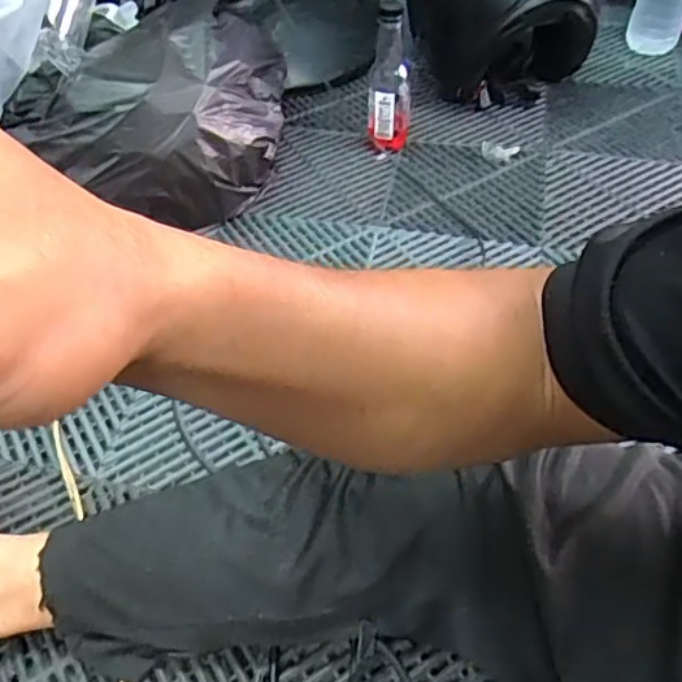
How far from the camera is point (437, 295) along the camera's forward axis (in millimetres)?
302

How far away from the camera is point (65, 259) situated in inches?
5.75

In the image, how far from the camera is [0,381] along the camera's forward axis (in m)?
0.133

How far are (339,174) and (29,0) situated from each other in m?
0.421

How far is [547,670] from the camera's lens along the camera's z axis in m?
0.512

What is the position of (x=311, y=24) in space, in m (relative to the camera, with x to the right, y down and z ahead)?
(-0.046, -0.491, 1.088)

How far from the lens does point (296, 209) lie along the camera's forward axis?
2.973 ft

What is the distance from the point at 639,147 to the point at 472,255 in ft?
1.049

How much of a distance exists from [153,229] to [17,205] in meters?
0.046

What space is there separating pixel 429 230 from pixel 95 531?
0.519 meters

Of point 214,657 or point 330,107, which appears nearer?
point 214,657

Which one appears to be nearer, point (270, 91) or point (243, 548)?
point (243, 548)

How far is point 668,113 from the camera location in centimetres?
103.0

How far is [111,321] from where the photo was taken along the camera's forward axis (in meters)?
0.156

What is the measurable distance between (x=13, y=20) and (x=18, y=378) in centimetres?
78.2

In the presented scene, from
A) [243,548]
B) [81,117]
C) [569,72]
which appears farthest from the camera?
[569,72]

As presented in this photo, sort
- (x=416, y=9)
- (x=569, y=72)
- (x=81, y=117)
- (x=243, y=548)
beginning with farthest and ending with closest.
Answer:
(x=569, y=72)
(x=416, y=9)
(x=81, y=117)
(x=243, y=548)

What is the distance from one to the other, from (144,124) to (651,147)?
2.199 ft

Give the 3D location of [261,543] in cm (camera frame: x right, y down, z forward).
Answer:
(-5.7, 14.4, 53.1)

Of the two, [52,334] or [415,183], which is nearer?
[52,334]

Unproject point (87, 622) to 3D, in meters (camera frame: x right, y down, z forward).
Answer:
(-0.190, 0.210, 0.555)

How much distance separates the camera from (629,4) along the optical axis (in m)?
1.178

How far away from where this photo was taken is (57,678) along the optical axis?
1.878ft
